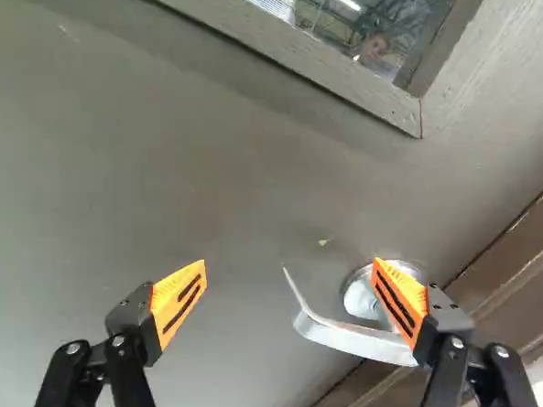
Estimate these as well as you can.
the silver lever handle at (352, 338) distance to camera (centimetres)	15.9
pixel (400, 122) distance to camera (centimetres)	14.8
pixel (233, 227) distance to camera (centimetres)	19.9
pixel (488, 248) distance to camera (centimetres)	19.6
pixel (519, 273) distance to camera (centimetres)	16.7
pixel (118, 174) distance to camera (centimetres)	18.1
